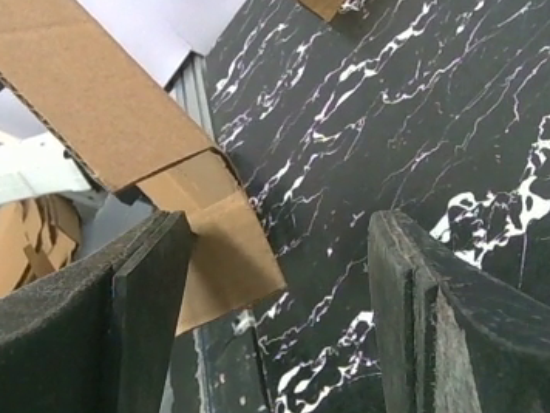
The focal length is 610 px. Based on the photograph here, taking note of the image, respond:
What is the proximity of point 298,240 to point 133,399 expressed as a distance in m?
0.401

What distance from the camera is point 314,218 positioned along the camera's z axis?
1.655 feet

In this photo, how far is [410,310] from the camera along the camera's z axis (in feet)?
0.362

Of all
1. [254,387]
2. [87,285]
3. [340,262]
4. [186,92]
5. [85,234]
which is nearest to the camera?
[87,285]

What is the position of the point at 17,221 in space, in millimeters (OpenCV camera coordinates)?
(-499, 28, 1211)

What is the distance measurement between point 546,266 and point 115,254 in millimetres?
266

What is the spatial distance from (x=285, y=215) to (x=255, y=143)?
13.1 cm

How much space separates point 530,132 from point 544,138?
0.040 feet

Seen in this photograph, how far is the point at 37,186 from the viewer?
0.658 metres

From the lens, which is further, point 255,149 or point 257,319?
point 255,149

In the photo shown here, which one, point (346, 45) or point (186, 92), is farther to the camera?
point (186, 92)

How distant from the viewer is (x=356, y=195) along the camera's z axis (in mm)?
472

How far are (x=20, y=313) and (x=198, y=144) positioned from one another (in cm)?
8.1

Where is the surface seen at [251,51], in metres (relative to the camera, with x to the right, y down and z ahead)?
(-0.030, -0.196, 0.761)

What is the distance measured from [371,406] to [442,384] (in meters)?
0.309

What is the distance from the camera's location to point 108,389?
0.328 ft

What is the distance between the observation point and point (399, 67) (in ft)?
1.608

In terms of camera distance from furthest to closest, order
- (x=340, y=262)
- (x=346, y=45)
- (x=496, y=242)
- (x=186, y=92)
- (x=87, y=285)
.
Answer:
(x=186, y=92) → (x=346, y=45) → (x=340, y=262) → (x=496, y=242) → (x=87, y=285)

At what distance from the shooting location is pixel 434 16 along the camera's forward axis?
478 mm

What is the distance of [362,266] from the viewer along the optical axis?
0.436 metres

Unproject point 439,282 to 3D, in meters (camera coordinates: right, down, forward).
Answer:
(0.026, 0.012, 0.095)

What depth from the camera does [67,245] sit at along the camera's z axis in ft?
3.305
